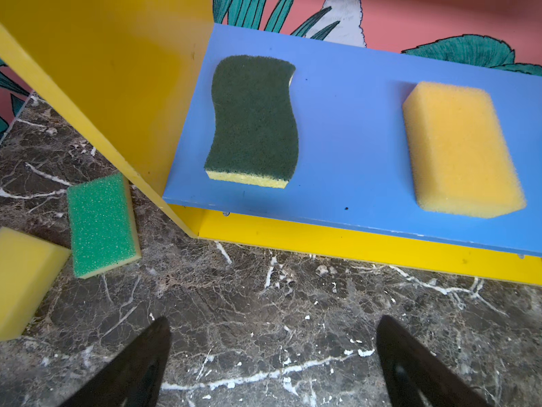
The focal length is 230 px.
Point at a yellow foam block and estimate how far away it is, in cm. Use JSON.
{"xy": [4, 283], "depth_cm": 25.3}
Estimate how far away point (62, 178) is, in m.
0.332
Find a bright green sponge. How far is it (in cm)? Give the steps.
Pixel: (103, 227)
Opposite edges: (93, 180), (108, 269)
Apparent size = sqrt((108 - 93)**2 + (269 - 180)**2) = 90 px
Real size ~ 11.6 cm
Depth = focal length * real size / apparent size = 230 * 11.6 / 90 = 29.6 cm
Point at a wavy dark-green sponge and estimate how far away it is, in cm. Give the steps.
Pixel: (253, 116)
Opposite edges: (214, 117), (296, 124)
Apparent size = sqrt((296 - 214)**2 + (124 - 117)**2) = 82 px
Real size ~ 6.8 cm
Depth = focal length * real size / apparent size = 230 * 6.8 / 82 = 19.1 cm
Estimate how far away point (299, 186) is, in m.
0.197
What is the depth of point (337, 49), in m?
0.256
